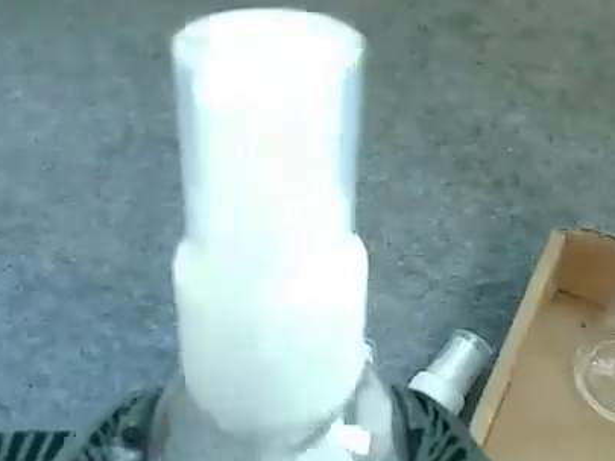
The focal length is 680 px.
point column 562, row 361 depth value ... 27.7 cm
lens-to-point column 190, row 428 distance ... 10.0 cm
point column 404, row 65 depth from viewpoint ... 37.6 cm
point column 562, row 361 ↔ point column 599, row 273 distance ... 3.8 cm
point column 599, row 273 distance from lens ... 27.3 cm
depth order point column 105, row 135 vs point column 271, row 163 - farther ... Point column 105, row 135
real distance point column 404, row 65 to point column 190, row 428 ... 30.9 cm
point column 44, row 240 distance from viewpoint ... 33.9 cm
